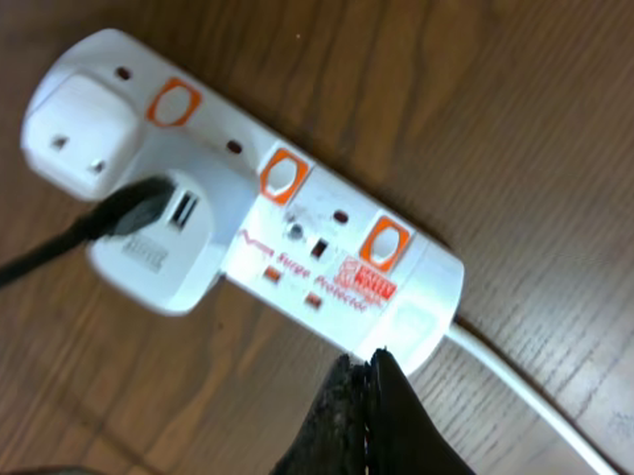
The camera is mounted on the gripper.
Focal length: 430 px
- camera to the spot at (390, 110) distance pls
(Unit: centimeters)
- around 19.7 centimeters
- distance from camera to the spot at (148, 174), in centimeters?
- around 15.4 centimeters
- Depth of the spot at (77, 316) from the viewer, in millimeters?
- around 241 millimeters
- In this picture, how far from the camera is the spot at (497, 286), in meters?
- around 0.210 meters
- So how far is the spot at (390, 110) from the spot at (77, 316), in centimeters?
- around 19.7 centimeters
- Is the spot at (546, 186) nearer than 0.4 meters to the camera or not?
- yes
